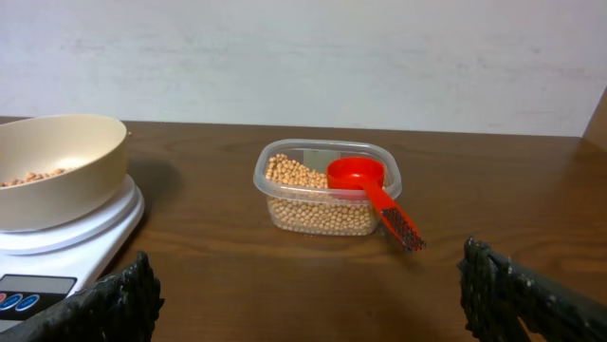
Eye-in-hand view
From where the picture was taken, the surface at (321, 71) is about 564 mm away.
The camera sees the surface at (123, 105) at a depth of 612 mm.
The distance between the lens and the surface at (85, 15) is 530 mm.
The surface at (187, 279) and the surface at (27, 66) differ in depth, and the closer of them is the surface at (187, 279).
